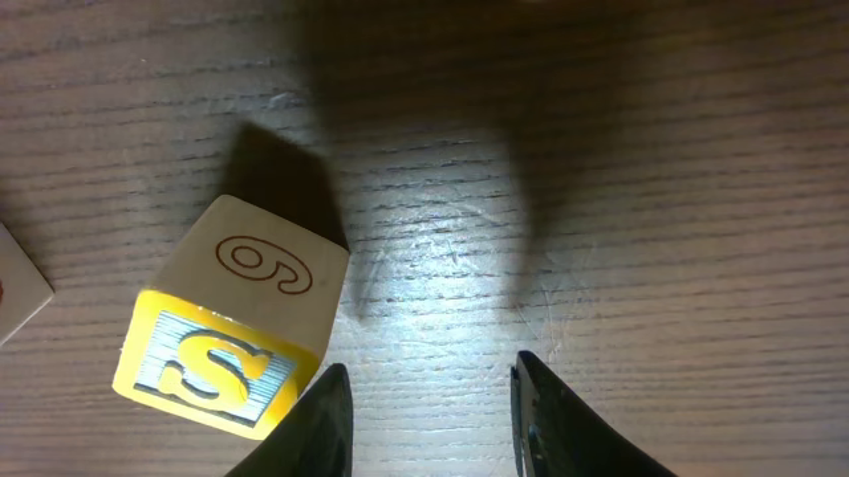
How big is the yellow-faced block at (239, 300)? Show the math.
Actual size ≈ 4.2 cm
Edge pixels: (197, 420), (270, 213)
Apparent size = sqrt((270 - 197)^2 + (420 - 213)^2) = 219 px
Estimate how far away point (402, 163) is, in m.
0.08
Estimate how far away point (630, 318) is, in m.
0.10
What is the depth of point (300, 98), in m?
0.08
